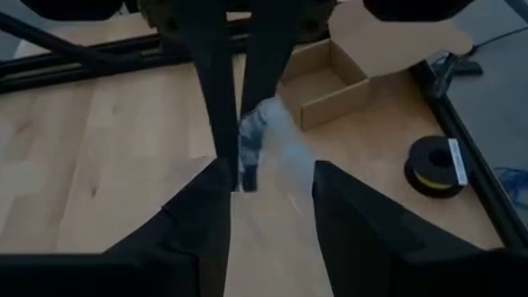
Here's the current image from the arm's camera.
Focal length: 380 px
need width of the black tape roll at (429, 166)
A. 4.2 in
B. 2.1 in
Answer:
B.
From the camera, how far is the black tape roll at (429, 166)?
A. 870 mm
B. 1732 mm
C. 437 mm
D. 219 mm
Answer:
C.
